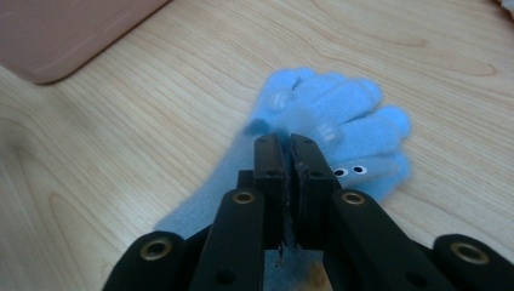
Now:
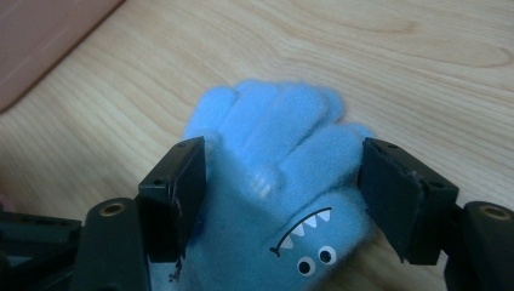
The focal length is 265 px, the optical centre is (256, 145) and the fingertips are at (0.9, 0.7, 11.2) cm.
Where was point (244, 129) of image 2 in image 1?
[313, 95]
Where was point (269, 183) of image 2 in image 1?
[333, 133]
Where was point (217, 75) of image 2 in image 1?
[268, 65]
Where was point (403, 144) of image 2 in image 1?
[420, 125]
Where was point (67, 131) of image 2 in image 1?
[128, 100]
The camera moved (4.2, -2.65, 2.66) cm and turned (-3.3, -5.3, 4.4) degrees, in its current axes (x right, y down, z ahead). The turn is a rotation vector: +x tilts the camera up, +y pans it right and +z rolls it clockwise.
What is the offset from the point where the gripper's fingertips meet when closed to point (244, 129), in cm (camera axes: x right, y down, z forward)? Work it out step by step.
Match in image 1: (313, 95)
Lens distortion: small
With the camera's turn undone = (313, 95) rotated by (3.3, 5.3, -4.4) degrees = (335, 72)
Disparity in x = 335 - 244 = 91 px
Pixels from centre = 335 - 256 = 79 px
Depth = (focal length * move right - pixels from centre * move ahead) / disparity = (265 * 4.2 - 79 * 2.66) / 91 = (1113 - 210.14) / 91 = 902.86 / 91 = 9.9 cm
Right of the camera = (x - centre x) * depth / focal length = (244 - 256) * 9.9 / 265 = -0.4 cm
Down from the camera = (y - centre y) * depth / focal length = (129 - 145) * 9.9 / 265 = -0.6 cm
Offset = (right, down, depth) - fingertips = (-0.4, -0.6, 9.9) - (0.9, 0.7, 11.2) = (-1.3, -1.3, -1.3) cm
Between the fingers? maybe
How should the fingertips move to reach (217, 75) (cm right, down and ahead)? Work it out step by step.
Match in image 1: (268, 65)
Lens distortion: small
With the camera's turn undone = (268, 65) rotated by (3.3, 5.3, -4.4) degrees = (286, 46)
Disparity in x = 286 - 217 = 69 px
Pixels from centre = 286 - 256 = 30 px
Depth = (focal length * move right - pixels from centre * move ahead) / disparity = (265 * 4.2 - 30 * 2.66) / 69 = (1113 - 79.8) / 69 = 1033.2 / 69 = 15.0 cm
Right of the camera = (x - centre x) * depth / focal length = (217 - 256) * 15.0 / 265 = -2.2 cm
Down from the camera = (y - centre y) * depth / focal length = (75 - 145) * 15.0 / 265 = -4.0 cm
Offset = (right, down, depth) - fingertips = (-2.2, -4.0, 15.0) - (0.9, 0.7, 11.2) = (-3.1, -4.7, 3.8) cm
Between the fingers? no
